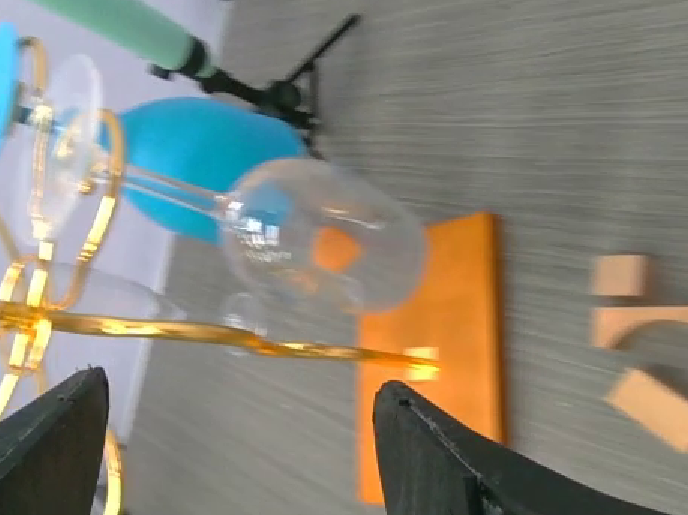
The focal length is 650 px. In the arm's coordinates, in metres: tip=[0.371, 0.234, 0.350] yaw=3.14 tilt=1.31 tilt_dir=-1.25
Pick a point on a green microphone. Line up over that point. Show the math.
Green microphone: pixel (113, 9)
Spot straight below the gripper: (680, 449)
Offset right in the picture ≈ -0.201 m
Offset up in the picture ≈ 0.272 m
Picture right, in the arm's axes = (cos(yaw), sin(yaw)) = (cos(3.14), sin(3.14)) = (-1.000, 0.002)
Picture up, in the arm's axes = (-sin(yaw), cos(yaw)) = (-0.002, -1.000)
Move = offset right × picture right + offset up × picture up = -0.201 × (-1.000, 0.002) + 0.272 × (-0.002, -1.000) = (0.200, -0.272) m
Target = tip + move = (0.371, 0.234) + (0.200, -0.272) = (0.571, -0.038) m
Length of the move = √(0.200² + (-0.272)²) = 0.338 m
Lined up already (within 0.02 m)? 0.338 ≥ 0.02, so no
